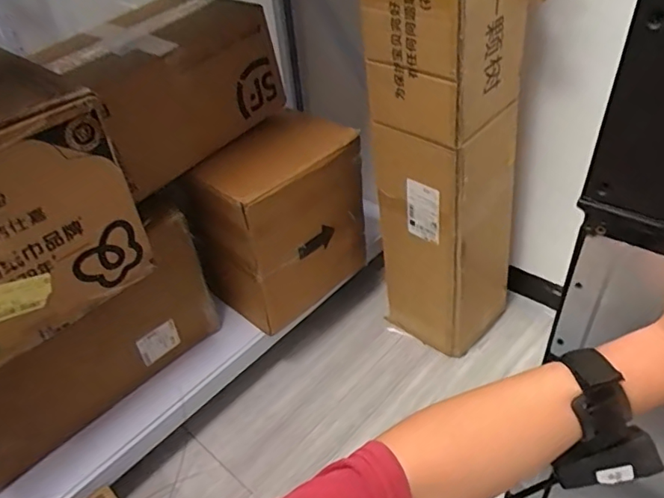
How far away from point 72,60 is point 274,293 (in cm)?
63.1

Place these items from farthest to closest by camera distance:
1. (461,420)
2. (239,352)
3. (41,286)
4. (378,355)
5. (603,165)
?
(378,355)
(239,352)
(41,286)
(603,165)
(461,420)

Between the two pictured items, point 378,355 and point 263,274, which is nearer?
point 263,274

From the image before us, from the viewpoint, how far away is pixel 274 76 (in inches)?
41.82

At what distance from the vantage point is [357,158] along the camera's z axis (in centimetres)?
108.8

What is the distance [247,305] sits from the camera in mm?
1095

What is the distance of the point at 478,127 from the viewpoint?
0.88m

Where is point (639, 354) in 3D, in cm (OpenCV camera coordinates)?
(21.4, 7.4, 36.3)

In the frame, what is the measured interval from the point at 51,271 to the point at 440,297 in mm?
734

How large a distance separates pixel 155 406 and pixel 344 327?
493mm

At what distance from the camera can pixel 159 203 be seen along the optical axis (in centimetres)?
97.9

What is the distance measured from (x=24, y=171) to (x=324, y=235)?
0.58m

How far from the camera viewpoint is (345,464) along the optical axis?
33.6 cm

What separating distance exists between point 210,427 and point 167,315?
279 millimetres

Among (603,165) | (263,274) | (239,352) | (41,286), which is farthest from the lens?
(239,352)

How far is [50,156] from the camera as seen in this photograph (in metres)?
0.69

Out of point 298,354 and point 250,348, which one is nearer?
point 250,348

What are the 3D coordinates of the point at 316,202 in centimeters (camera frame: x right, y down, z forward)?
(-3.1, -9.4, 104.6)

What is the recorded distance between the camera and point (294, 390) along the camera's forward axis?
1202 mm

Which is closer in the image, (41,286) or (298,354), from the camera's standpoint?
(41,286)

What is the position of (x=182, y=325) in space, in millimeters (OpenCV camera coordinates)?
(-325, 166, 1130)

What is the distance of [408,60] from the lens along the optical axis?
0.84 m

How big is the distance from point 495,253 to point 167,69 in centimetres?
75.2
